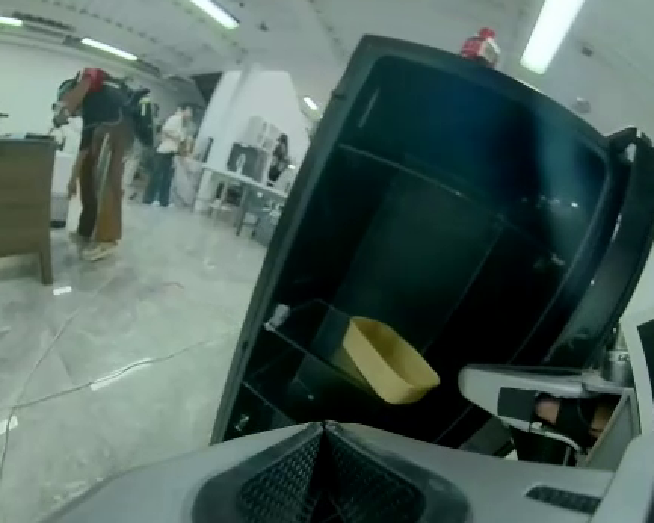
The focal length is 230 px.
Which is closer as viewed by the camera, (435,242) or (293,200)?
(293,200)

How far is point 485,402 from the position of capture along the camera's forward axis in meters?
0.134

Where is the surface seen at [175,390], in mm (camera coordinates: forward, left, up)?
(658, 568, -461)

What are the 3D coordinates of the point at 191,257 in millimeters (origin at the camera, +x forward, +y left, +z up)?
(1760, 1137, 67)

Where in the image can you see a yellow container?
(387, 360)

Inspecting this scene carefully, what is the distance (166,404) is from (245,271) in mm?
1479

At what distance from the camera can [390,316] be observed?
554 mm

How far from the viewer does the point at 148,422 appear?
19.43 inches

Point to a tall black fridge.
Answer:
(461, 210)

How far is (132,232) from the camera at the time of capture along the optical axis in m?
1.716

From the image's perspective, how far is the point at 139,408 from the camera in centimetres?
51.7

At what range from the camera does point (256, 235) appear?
10.480 feet

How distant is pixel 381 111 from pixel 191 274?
1624 millimetres

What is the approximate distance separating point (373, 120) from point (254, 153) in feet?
11.670

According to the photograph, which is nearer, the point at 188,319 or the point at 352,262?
the point at 352,262

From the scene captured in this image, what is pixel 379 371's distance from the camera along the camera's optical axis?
288mm

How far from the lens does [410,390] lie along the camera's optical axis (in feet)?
0.846

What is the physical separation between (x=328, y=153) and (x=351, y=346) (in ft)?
0.906

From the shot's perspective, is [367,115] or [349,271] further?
[349,271]

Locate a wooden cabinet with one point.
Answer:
[6,210]
